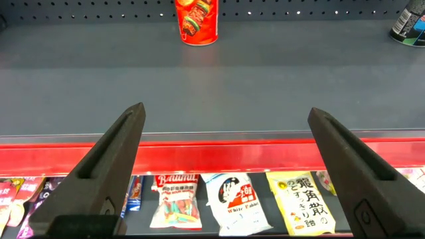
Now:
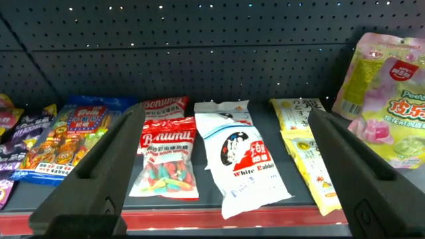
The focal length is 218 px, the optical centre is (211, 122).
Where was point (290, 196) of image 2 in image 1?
[270, 227]
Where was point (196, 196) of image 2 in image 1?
[200, 226]
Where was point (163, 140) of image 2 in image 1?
[174, 181]
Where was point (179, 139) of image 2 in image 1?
[186, 180]
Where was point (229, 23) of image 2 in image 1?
hidden
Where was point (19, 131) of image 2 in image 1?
hidden
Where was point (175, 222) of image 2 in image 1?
out of view
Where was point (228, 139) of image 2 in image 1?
[224, 183]
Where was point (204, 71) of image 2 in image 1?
hidden
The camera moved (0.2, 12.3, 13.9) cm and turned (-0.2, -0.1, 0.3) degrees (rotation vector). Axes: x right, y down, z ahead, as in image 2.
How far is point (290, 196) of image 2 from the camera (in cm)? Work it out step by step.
Same point in image 1: (270, 227)
Lens distortion: small
Without the rotation = (270, 227) rotated by (0.2, 0.1, -0.3) degrees = (271, 226)
Disparity in y = 226 − 196 = 30 px
Pixels from centre = 226 − 122 = 104 px
Depth = (focal length × move down − pixels from centre × move ahead) / disparity = (218 × 12.3 − 104 × 13.9) / 30 = (2681.4 − 1445.6) / 30 = 1235.8 / 30 = 41.2 cm
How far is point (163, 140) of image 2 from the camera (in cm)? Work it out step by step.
Same point in image 1: (174, 181)
Lens distortion: small
Without the rotation = (174, 181) rotated by (0.2, 0.1, -0.3) degrees = (175, 180)
Disparity in y = 180 − 140 = 40 px
Pixels from centre = 180 − 122 = 58 px
Depth = (focal length × move down − pixels from centre × move ahead) / disparity = (218 × 12.3 − 58 × 13.9) / 40 = (2681.4 − 806.2) / 40 = 1875.2 / 40 = 46.9 cm
